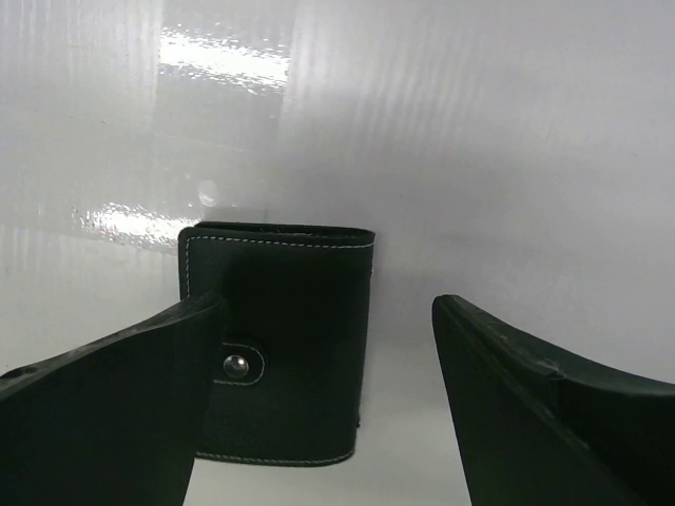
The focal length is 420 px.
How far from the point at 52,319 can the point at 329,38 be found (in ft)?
0.54

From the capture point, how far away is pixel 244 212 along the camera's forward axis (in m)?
0.17

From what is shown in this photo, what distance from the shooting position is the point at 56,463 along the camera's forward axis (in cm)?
6.2

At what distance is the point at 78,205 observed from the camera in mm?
164

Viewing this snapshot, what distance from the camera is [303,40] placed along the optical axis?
15.1 cm

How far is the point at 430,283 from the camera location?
7.19 inches

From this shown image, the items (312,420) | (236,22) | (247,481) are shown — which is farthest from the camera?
(247,481)

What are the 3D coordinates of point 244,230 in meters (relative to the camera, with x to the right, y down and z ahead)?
(-0.036, -0.008, 0.157)

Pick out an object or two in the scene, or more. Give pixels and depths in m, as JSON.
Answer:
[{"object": "tabletop", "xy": [475, 127], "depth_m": 0.164}]

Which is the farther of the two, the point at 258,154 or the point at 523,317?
the point at 523,317

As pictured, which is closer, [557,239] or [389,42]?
[389,42]

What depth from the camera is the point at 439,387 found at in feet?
0.65

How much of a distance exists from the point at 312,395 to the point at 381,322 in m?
0.04

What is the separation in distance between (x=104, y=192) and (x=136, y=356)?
0.10 m

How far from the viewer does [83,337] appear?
0.18 meters

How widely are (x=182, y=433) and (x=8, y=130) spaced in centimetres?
13.5

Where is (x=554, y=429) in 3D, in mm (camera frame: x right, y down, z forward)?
(37, 30, 69)

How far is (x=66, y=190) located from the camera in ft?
0.53
